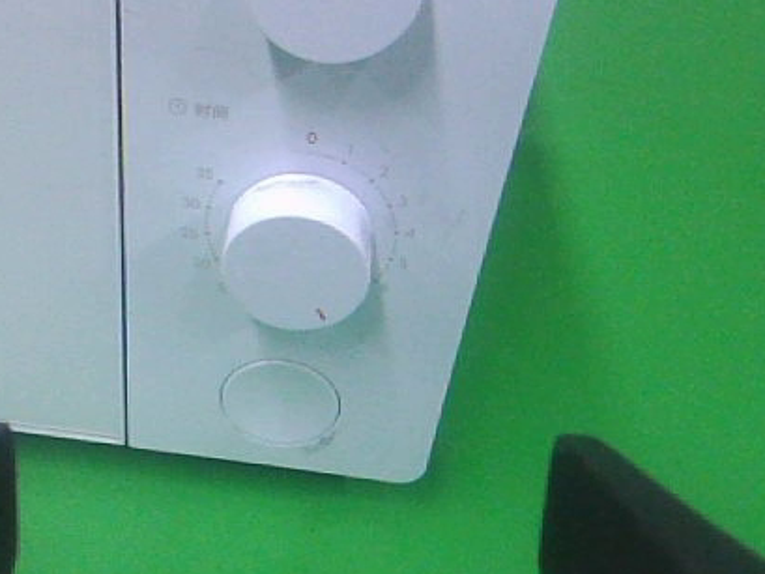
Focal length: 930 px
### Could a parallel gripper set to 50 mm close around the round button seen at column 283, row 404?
yes

